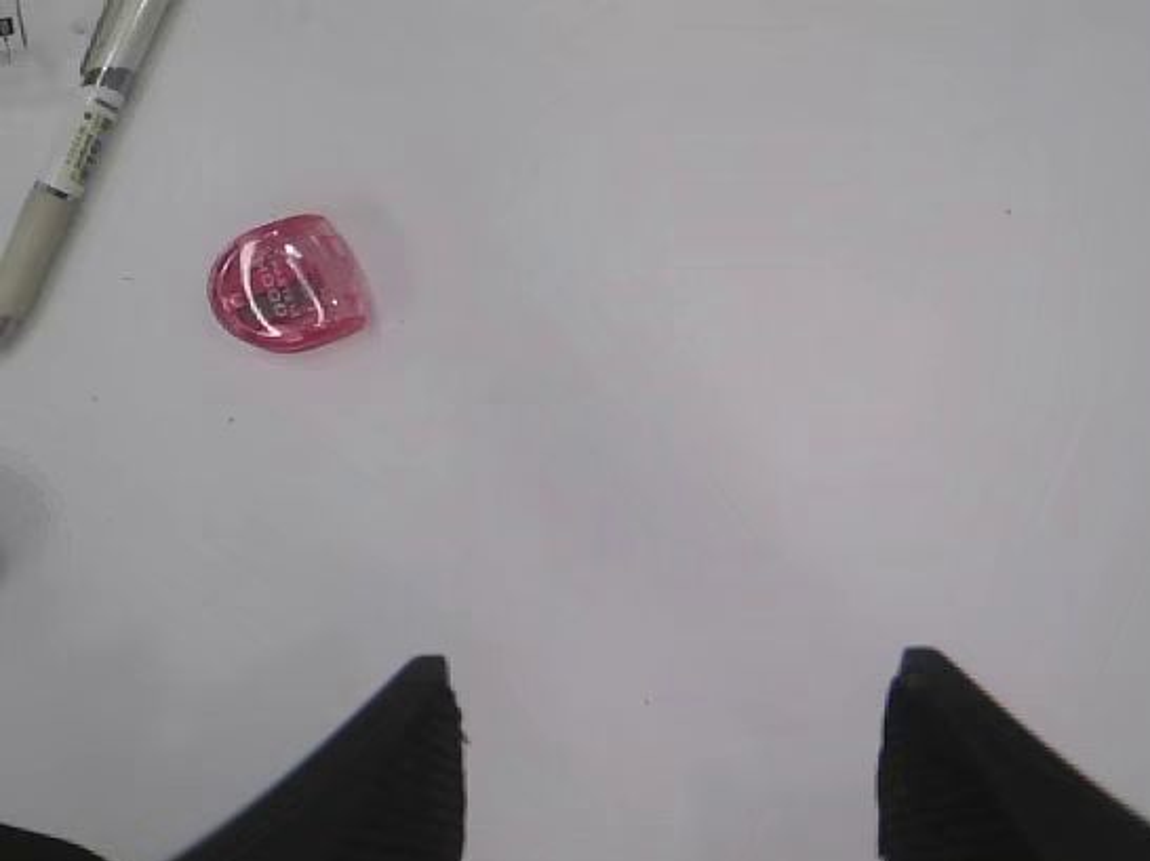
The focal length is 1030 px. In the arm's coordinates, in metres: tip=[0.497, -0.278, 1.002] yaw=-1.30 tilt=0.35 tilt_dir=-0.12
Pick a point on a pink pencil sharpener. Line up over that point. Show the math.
Pink pencil sharpener: at (287, 285)
Going straight down, the gripper lands at: (564, 473)
Gap right in the picture ≈ -0.080 m
Gap up in the picture ≈ 0.059 m
Picture right, in the arm's axes = (cos(yaw), sin(yaw)) = (cos(-1.30), sin(-1.30)) = (0.267, -0.964)
Picture up, in the arm's axes = (-sin(yaw), cos(yaw)) = (0.964, 0.267)
Move = gap right × picture right + gap up × picture up = -0.080 × (0.267, -0.964) + 0.059 × (0.964, 0.267) = (0.036, 0.093) m
Goal = tip + move = (0.497, -0.278) + (0.036, 0.093) = (0.533, -0.185) m
Length of the move = √(0.036² + 0.093²) = 0.100 m
Lined up before the move (within 0.02 m)? 0.100 ≥ 0.02, so no
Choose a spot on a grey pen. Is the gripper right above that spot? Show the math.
Grey pen: at (30, 232)
Going straight down, the gripper lands at: (564, 473)
Gap right in the picture ≈ -0.152 m
Gap up in the picture ≈ 0.074 m
Picture right, in the arm's axes = (cos(yaw), sin(yaw)) = (cos(-1.30), sin(-1.30)) = (0.267, -0.964)
Picture up, in the arm's axes = (-sin(yaw), cos(yaw)) = (0.964, 0.267)
Move = gap right × picture right + gap up × picture up = -0.152 × (0.267, -0.964) + 0.074 × (0.964, 0.267) = (0.031, 0.166) m
Goal = tip + move = (0.497, -0.278) + (0.031, 0.166) = (0.528, -0.112) m
Length of the move = √(0.031² + 0.166²) = 0.169 m
Lined up (within 0.02 m)? 0.169 ≥ 0.02, so no
